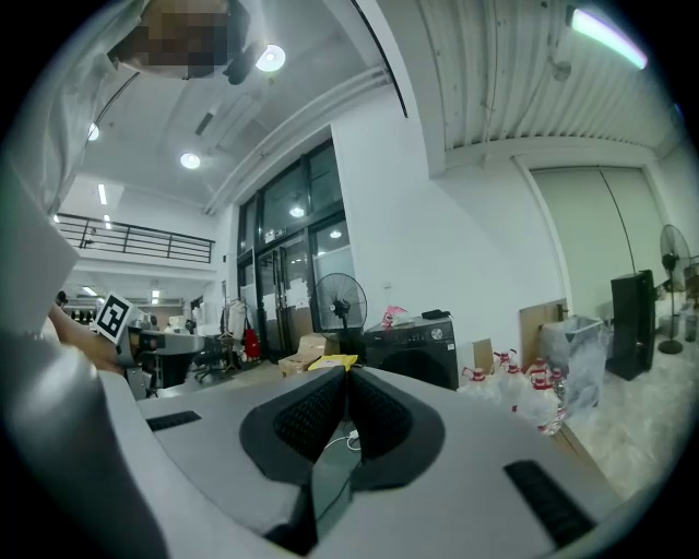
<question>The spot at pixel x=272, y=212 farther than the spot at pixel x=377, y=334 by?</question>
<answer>about 245cm</answer>
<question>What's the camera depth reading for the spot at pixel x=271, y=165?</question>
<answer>about 321cm</answer>
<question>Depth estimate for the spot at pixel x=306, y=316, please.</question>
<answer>about 286cm</answer>
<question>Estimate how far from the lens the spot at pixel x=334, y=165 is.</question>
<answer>about 280cm</answer>
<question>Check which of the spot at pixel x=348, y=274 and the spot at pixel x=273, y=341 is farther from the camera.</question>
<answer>the spot at pixel x=273, y=341</answer>
